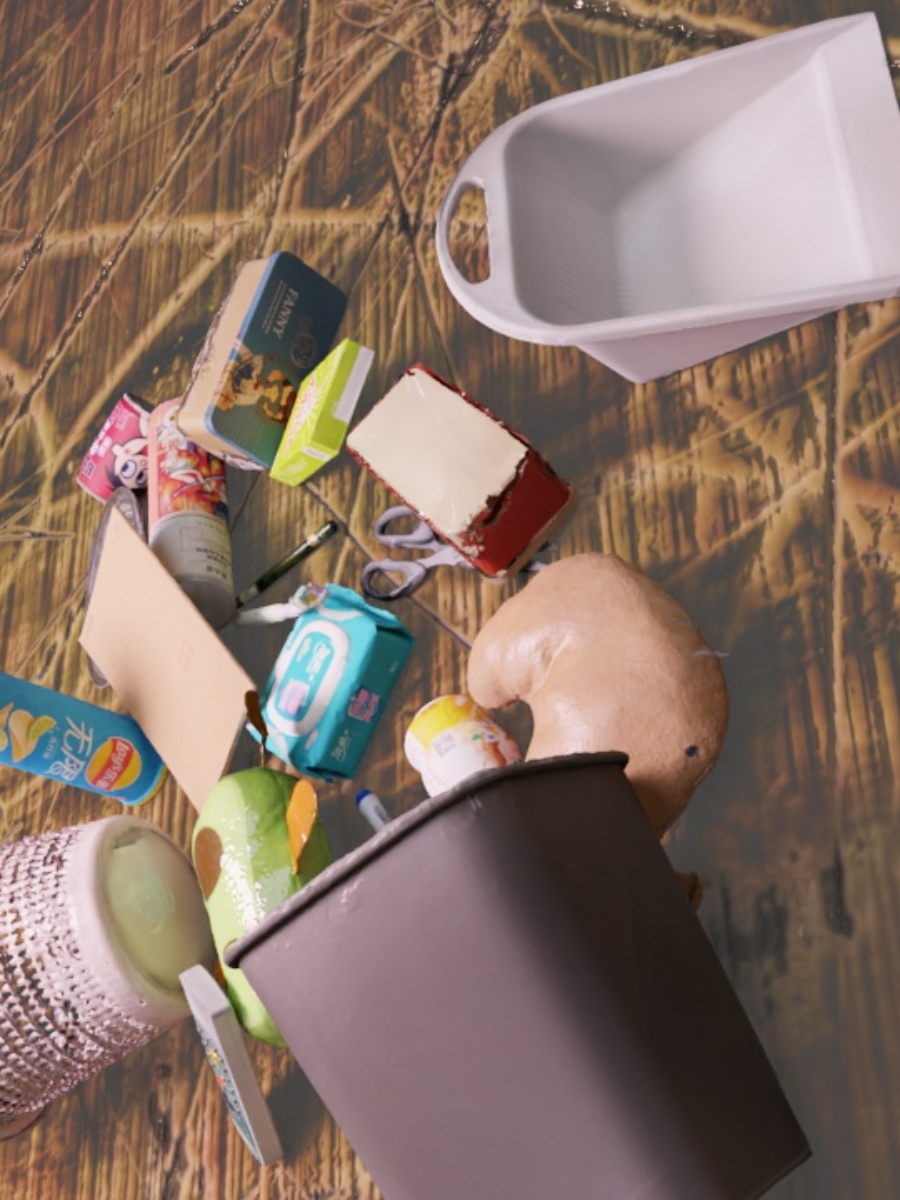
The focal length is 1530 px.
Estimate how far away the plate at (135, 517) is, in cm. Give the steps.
Opposite edges: (140, 488), (93, 684)
Real size parallel to the image plane ≈ 17.7 cm
Size in pixels = sqrt((140 - 93)^2 + (684 - 488)^2) = 202 px
Distance from the camera = focal length * real size / size in pixels = 1530 * 17.7 / 202 = 134.1 cm
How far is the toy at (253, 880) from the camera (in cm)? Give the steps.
Opposite edges: (218, 780), (284, 1043)
Real size parallel to the image plane ≈ 18.2 cm
Size in pixels = sqrt((284 - 218)^2 + (1043 - 780)^2) = 271 px
Distance from the camera = focal length * real size / size in pixels = 1530 * 18.2 / 271 = 102.8 cm
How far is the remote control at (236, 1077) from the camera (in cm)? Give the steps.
Opposite edges: (196, 966), (271, 1165)
Real size parallel to the image plane ≈ 13.8 cm
Size in pixels = sqrt((271 - 196)^2 + (1165 - 966)^2) = 213 px
Distance from the camera = focal length * real size / size in pixels = 1530 * 13.8 / 213 = 99.1 cm
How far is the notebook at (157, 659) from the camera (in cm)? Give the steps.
Opposite edges: (113, 513), (202, 806)
Real size parallel to the image plane ≈ 23.9 cm
Size in pixels = sqrt((202 - 113)^2 + (806 - 513)^2) = 306 px
Distance from the camera = focal length * real size / size in pixels = 1530 * 23.9 / 306 = 119.5 cm
